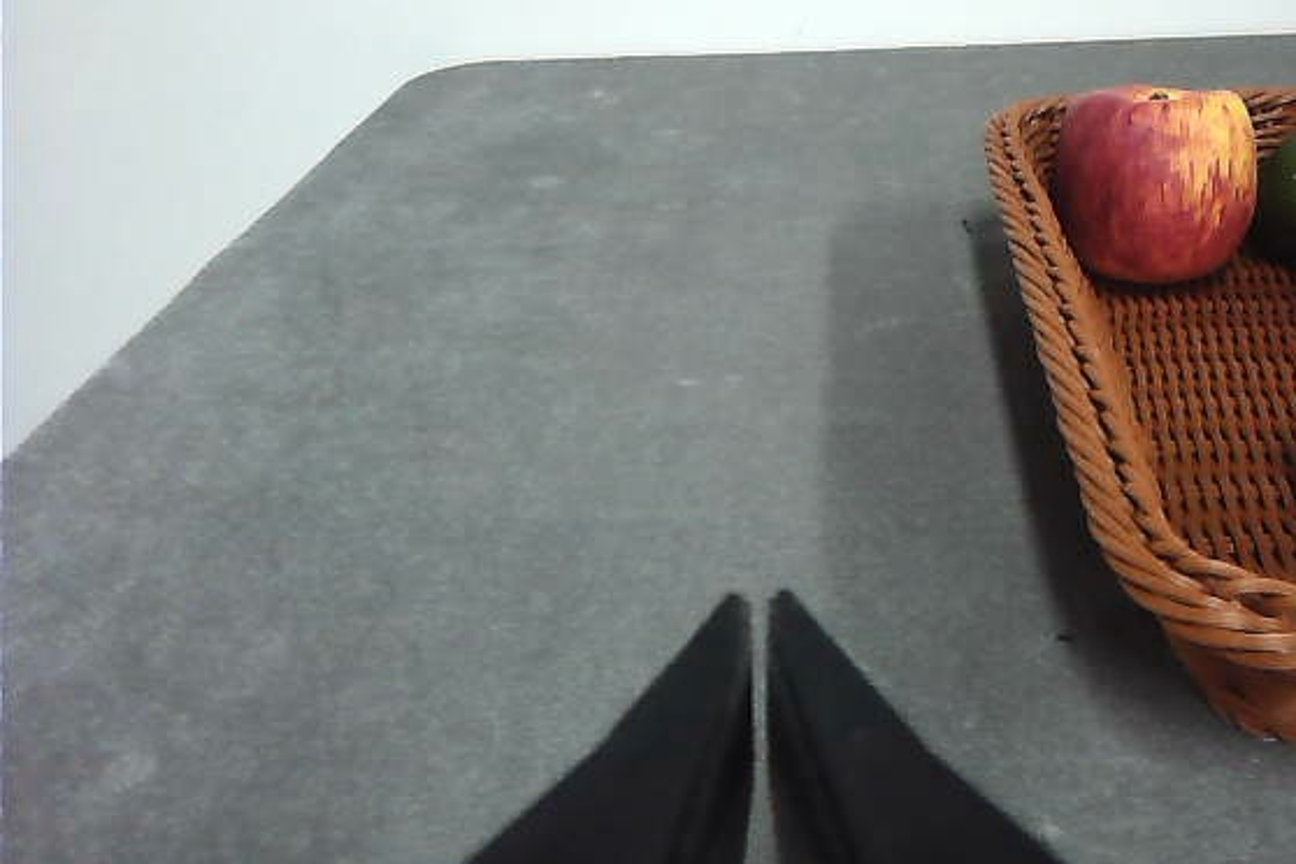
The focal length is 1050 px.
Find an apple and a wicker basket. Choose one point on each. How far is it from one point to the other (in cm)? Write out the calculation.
Apple: at (1157, 161), depth ≈ 35.7 cm
Wicker basket: at (1190, 386), depth ≈ 34.1 cm
Difference across the image ≈ 7.6 cm
Depth difference = 35.7 − 34.1 = 1.6 cm
Distance = √(difference across the image² + depth difference²) = √(7.6² + 1.6²) = 7.8 cm
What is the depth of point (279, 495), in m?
0.334
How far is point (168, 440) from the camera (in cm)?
36.1
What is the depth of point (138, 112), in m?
0.743
